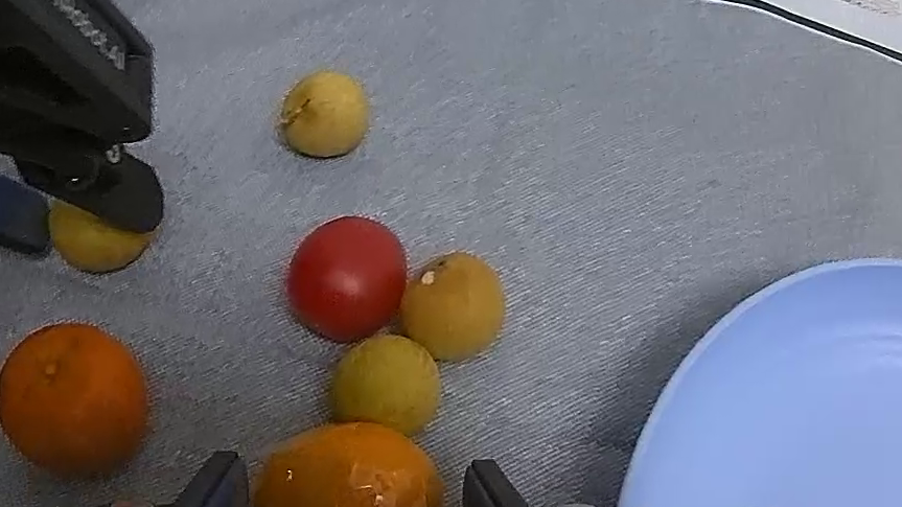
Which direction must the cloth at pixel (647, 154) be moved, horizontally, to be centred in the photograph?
Left
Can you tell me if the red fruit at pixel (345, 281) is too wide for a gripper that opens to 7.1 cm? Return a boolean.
False
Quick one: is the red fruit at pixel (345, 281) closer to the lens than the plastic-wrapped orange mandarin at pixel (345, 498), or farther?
Farther
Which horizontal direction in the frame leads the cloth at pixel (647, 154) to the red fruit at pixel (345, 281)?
Left
